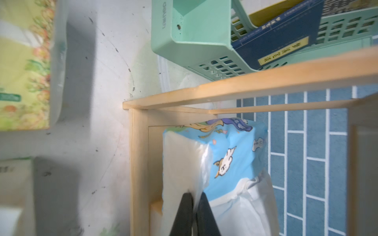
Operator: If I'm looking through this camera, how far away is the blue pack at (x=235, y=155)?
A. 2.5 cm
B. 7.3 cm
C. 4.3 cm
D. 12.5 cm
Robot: D. 12.5 cm
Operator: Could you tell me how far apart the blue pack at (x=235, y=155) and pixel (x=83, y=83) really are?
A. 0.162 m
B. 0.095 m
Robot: A. 0.162 m
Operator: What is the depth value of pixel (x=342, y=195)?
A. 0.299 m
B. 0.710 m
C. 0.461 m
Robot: A. 0.299 m
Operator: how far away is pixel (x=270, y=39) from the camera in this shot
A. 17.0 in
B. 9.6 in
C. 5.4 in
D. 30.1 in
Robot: B. 9.6 in
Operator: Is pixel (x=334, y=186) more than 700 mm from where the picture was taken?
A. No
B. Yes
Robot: A. No
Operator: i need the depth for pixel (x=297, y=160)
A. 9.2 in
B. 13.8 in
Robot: B. 13.8 in
